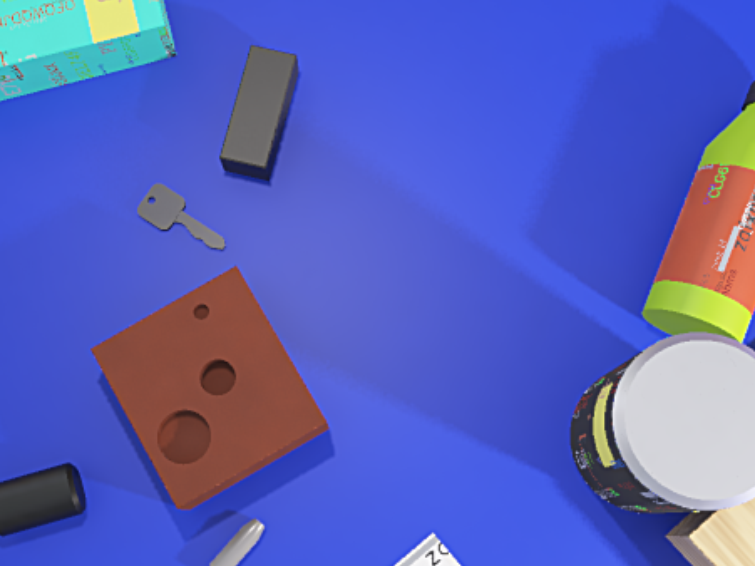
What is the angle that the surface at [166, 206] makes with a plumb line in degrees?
Roughly 90 deg

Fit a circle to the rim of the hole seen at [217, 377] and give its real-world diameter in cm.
Roughly 2cm

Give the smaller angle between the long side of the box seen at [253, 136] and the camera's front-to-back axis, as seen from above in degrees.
Roughly 10 deg

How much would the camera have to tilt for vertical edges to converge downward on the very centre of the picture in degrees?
Roughly 12 deg

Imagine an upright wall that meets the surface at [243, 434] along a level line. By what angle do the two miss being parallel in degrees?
Roughly 90 deg

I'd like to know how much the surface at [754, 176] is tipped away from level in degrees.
Roughly 5 deg

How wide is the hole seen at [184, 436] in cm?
Roughly 3cm

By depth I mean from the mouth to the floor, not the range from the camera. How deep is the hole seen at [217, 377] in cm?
Roughly 1cm

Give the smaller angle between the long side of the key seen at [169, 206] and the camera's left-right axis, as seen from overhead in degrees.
Roughly 33 deg

